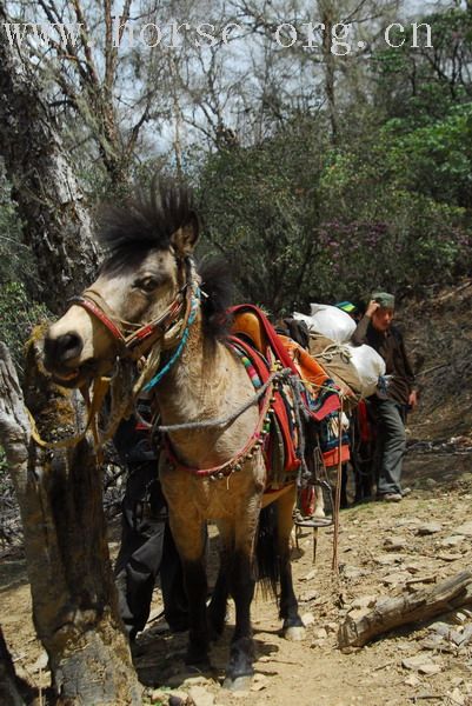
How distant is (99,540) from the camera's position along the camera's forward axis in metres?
3.42

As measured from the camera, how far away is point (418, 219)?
15766 mm

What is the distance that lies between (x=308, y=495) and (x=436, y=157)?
14.8 m

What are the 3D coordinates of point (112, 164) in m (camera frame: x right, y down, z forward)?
(-2.14, -3.27, 13.52)

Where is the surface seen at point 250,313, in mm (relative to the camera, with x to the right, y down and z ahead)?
(82, -229, 4539)

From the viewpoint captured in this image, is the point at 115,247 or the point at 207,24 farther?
the point at 207,24

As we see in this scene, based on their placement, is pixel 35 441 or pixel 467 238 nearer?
pixel 35 441

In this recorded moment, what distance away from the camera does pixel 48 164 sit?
5875 mm

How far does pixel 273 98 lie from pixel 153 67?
424 centimetres

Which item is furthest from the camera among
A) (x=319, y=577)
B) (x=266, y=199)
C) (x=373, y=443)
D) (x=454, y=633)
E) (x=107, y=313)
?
(x=266, y=199)

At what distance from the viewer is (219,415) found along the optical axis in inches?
148

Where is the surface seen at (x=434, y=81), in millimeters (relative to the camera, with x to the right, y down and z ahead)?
(5876, -8014, 23078)

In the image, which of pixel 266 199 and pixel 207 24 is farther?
pixel 207 24

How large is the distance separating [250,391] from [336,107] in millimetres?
18196

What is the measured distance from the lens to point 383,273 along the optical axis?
1560 centimetres

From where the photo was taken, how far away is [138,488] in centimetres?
453

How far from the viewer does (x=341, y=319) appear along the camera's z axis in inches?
261

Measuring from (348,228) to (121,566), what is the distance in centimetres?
1071

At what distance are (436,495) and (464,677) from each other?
404cm

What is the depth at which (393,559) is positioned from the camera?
545cm

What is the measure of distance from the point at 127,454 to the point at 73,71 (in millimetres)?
9657

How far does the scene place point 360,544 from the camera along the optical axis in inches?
243

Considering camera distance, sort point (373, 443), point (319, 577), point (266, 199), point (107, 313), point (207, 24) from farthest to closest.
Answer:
point (207, 24)
point (266, 199)
point (373, 443)
point (319, 577)
point (107, 313)
